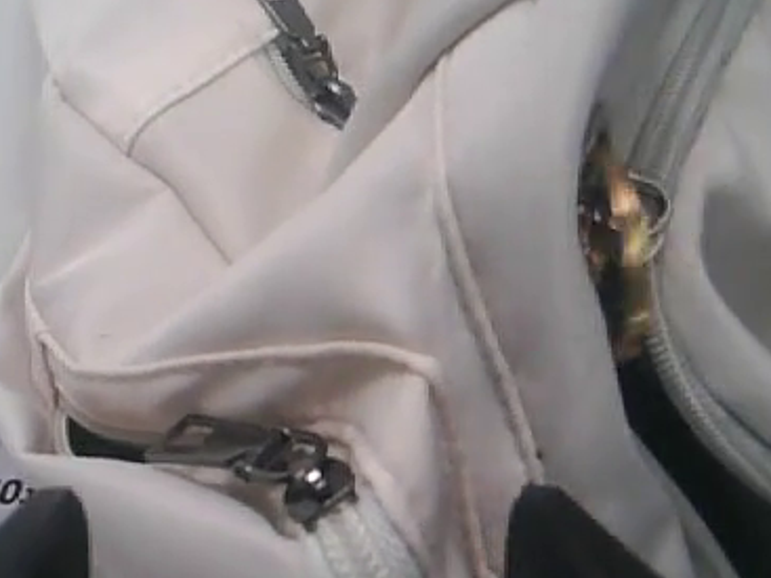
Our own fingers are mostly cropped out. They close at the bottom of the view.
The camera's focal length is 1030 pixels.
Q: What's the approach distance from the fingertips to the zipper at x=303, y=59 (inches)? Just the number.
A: 4.7
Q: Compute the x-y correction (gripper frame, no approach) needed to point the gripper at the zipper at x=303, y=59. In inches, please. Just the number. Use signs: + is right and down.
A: 0.1, -1.6
